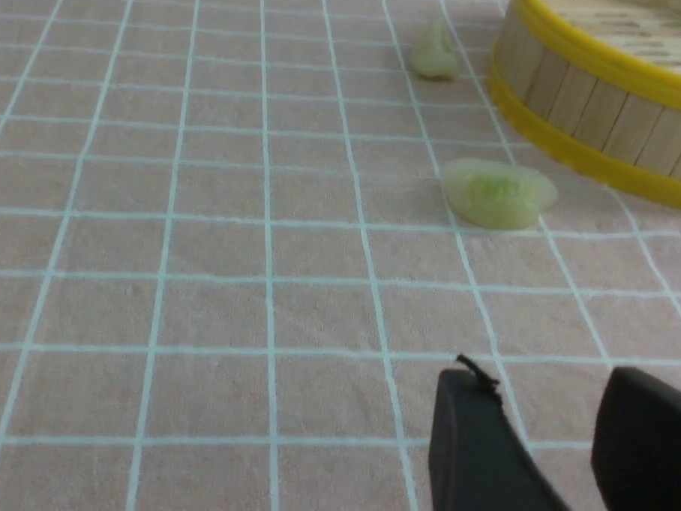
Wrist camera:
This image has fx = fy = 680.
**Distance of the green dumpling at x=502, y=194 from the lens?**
34.4 cm

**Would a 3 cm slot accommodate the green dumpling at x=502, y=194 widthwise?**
no

